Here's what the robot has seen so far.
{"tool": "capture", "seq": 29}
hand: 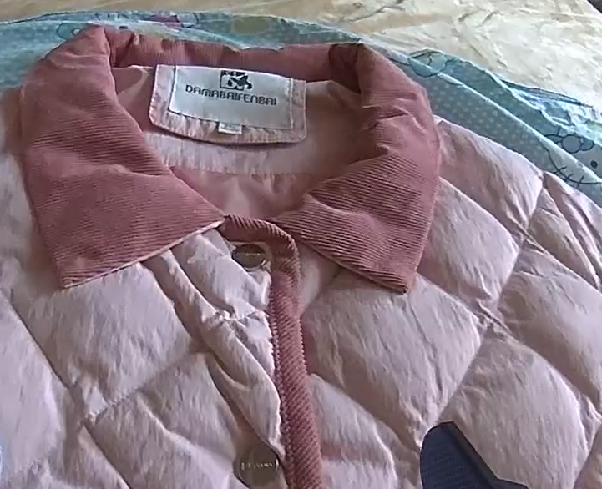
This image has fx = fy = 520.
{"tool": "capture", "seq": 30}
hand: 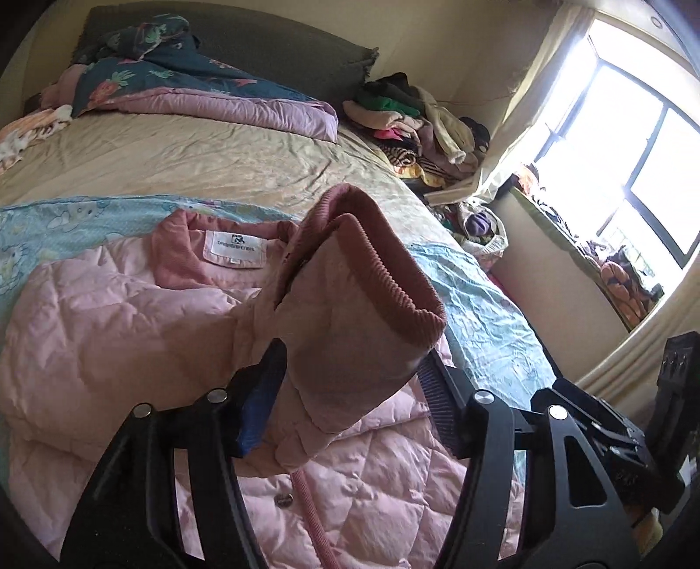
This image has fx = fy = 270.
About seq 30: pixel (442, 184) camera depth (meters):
1.683
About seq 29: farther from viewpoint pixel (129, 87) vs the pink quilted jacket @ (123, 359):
pixel (129, 87)
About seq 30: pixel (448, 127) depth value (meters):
1.519
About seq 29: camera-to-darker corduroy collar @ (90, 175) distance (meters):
0.220
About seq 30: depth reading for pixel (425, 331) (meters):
0.089
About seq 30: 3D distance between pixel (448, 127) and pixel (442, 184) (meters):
0.408
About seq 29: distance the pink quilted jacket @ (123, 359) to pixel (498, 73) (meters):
0.437
